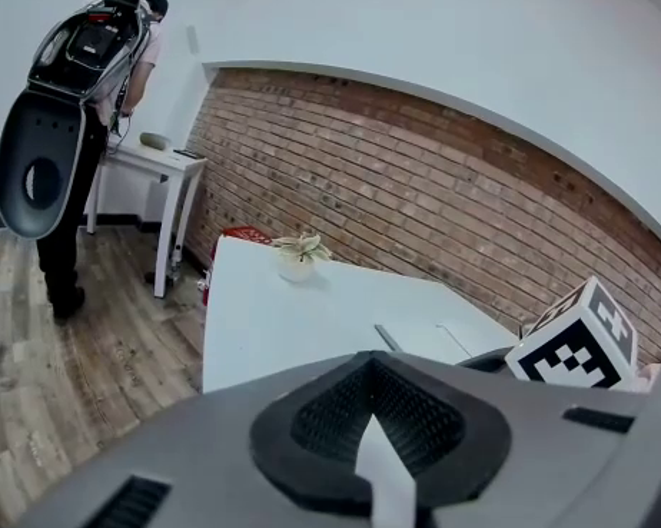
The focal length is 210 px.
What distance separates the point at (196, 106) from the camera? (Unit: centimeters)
136.3 centimeters.
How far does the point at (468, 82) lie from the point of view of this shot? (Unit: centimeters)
52.7 centimeters.
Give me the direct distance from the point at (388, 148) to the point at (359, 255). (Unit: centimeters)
49.8 centimeters.
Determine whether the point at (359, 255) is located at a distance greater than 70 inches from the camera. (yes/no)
No.
